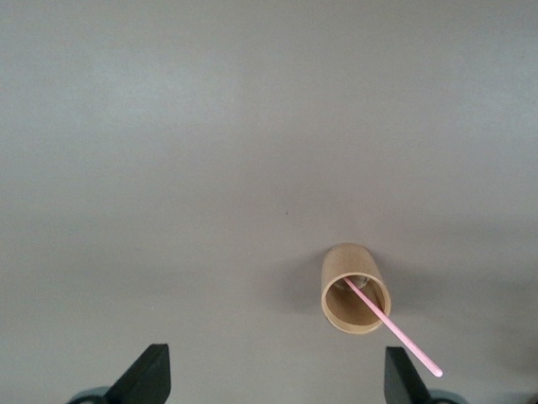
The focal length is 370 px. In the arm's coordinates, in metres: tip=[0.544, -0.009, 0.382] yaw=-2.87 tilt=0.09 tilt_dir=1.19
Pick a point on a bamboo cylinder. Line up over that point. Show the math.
Bamboo cylinder: at (350, 260)
Going straight down, the gripper lands at: (309, 214)
Error right in the image ≈ 0.054 m
Error up in the image ≈ -0.046 m
Image right, in the arm's axes = (cos(yaw), sin(yaw)) = (cos(-2.87), sin(-2.87)) = (-0.963, -0.268)
Image up, in the arm's axes = (-sin(yaw), cos(yaw)) = (0.268, -0.963)
Move = error right × image right + error up × image up = 0.054 × (-0.963, -0.268) + (-0.046) × (0.268, -0.963) = (-0.064, 0.030) m
Goal = tip + move = (0.544, -0.009) + (-0.064, 0.030) = (0.480, 0.021) m
Length of the move = √((-0.064)² + 0.030²) = 0.071 m
Lined up before moving (within 0.02 m)? 0.071 ≥ 0.02, so no
